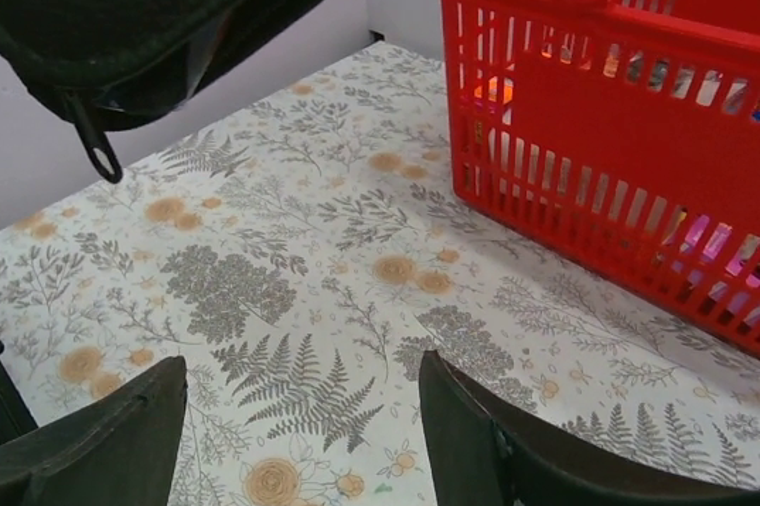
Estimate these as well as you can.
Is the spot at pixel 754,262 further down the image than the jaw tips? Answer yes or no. no
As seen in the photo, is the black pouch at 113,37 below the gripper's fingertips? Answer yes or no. no
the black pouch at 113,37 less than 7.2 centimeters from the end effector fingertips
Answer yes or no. no
